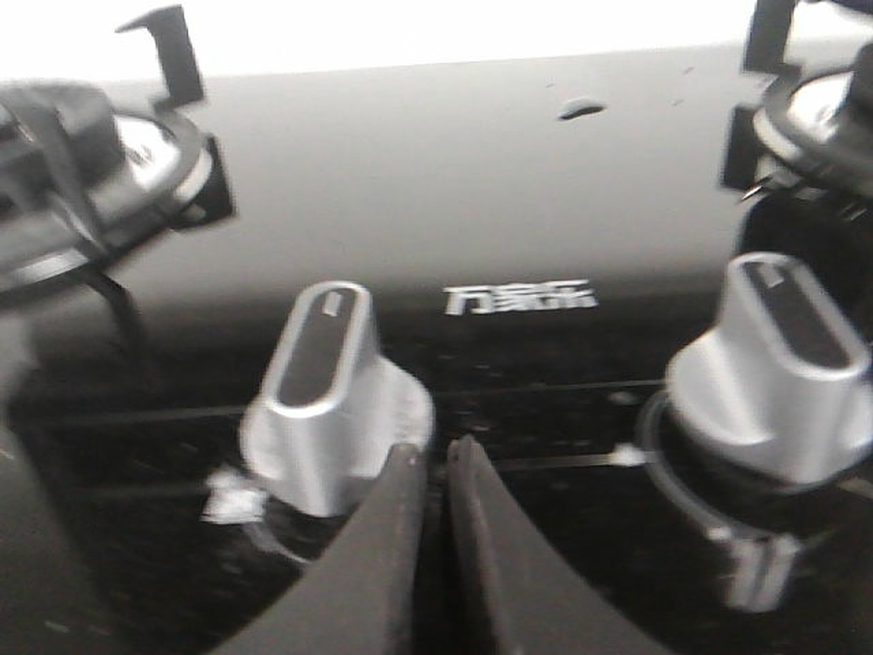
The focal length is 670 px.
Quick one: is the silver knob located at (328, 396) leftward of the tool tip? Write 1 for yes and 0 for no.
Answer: 1
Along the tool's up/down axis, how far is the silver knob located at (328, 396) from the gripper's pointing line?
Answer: 1.0 centimetres up.
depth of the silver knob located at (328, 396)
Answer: 12.7 centimetres.
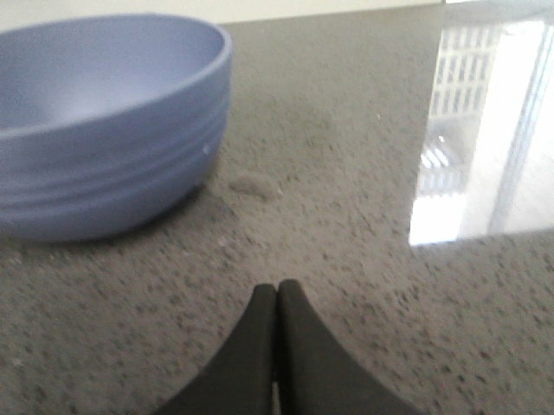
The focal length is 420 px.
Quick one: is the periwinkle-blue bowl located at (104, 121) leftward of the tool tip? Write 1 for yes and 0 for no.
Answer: 1
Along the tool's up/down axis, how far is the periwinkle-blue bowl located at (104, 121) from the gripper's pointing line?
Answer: 4.6 centimetres up.
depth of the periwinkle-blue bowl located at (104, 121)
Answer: 13.6 centimetres.
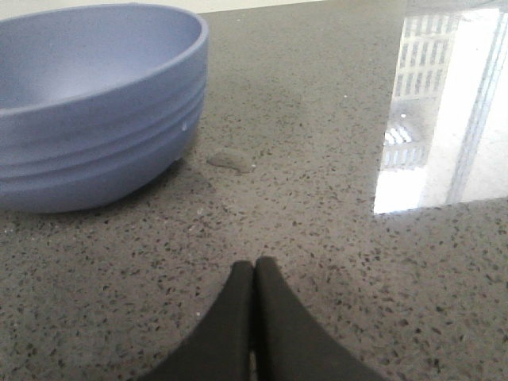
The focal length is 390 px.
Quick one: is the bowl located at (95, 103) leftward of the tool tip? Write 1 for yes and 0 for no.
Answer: 1
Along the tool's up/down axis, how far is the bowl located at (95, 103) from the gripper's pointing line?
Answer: 4.9 centimetres up.
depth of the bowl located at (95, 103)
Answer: 13.6 centimetres.
